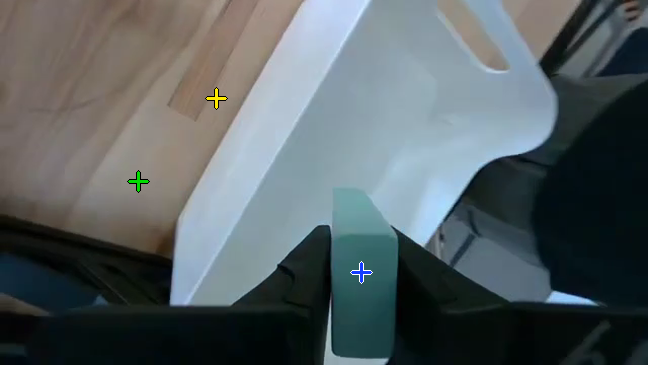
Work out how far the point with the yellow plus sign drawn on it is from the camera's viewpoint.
Around 176 millimetres.

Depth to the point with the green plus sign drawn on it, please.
Around 175 millimetres.

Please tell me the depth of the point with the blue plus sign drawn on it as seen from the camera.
Around 76 millimetres.

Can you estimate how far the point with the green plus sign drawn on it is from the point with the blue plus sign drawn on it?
Around 149 millimetres.

